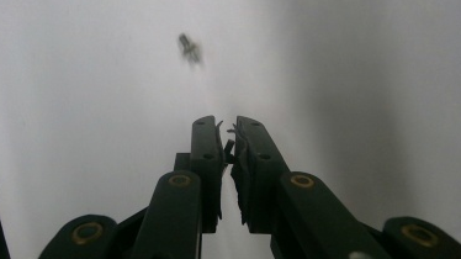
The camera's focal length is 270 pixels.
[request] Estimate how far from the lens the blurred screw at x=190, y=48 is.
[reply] ~14 cm
